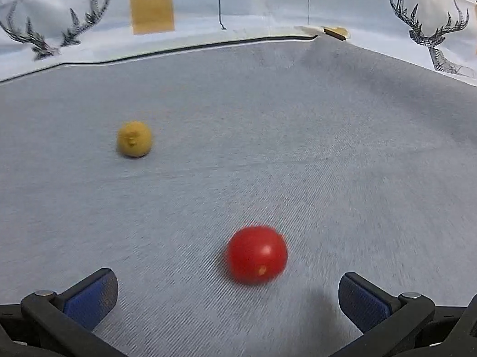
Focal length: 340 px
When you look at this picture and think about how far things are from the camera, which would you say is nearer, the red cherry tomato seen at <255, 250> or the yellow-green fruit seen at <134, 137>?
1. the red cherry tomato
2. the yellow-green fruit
1
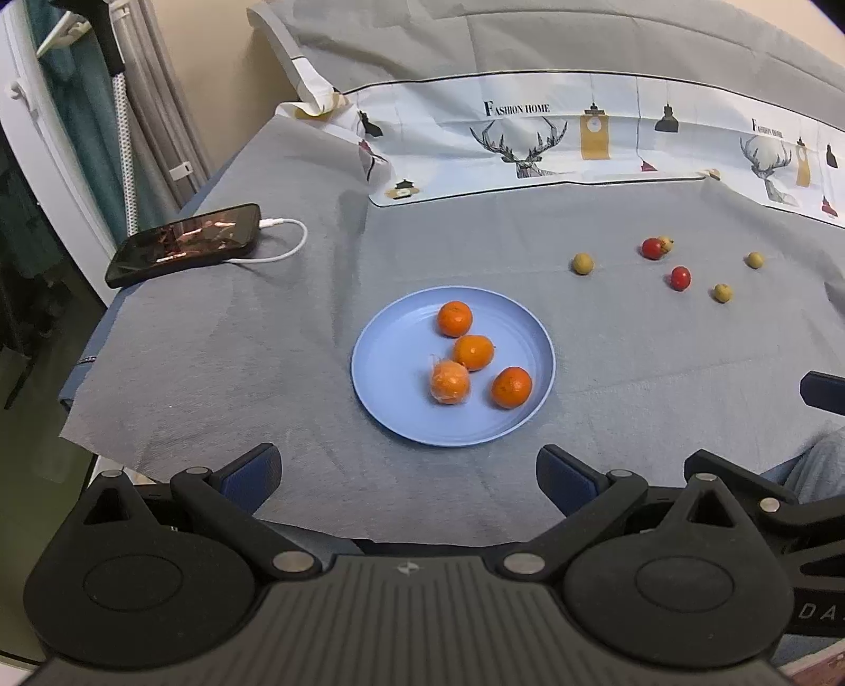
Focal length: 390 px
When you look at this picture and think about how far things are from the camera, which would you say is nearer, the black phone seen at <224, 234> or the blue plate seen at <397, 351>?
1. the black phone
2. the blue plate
1
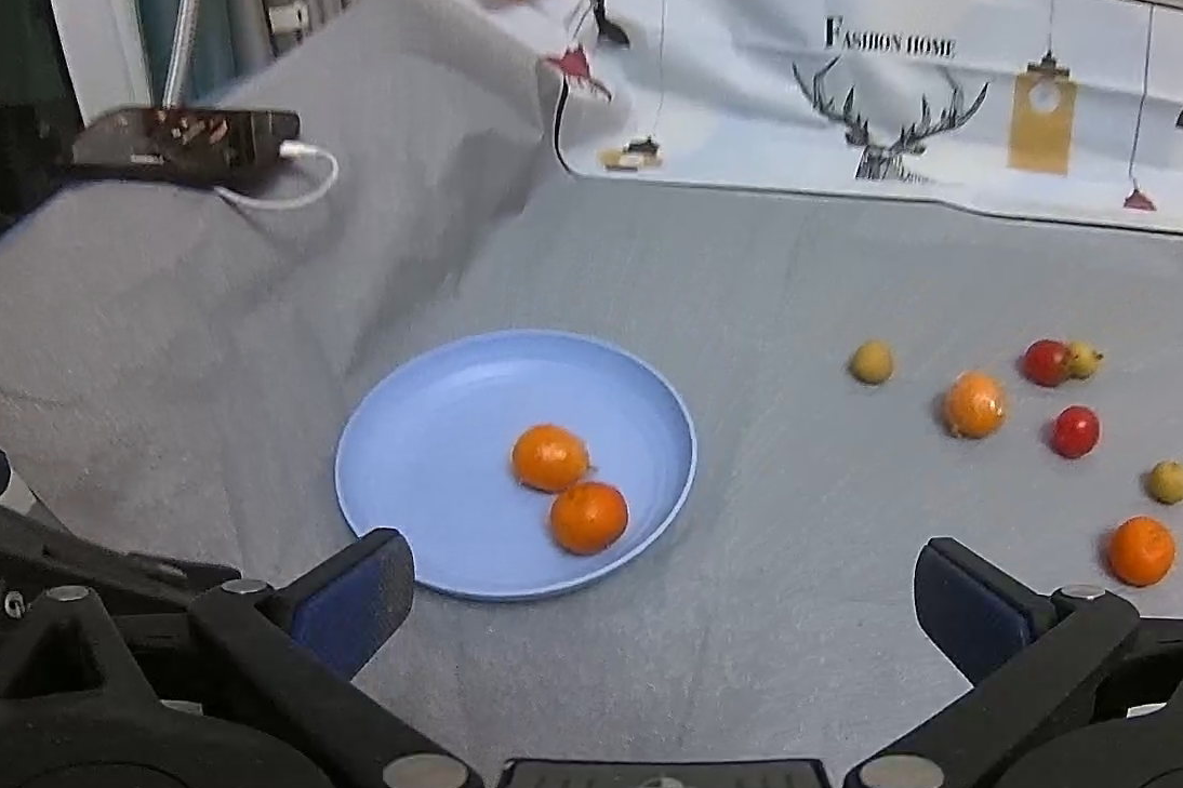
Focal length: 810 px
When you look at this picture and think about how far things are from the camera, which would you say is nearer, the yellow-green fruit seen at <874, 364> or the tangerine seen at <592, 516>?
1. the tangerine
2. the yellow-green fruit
1
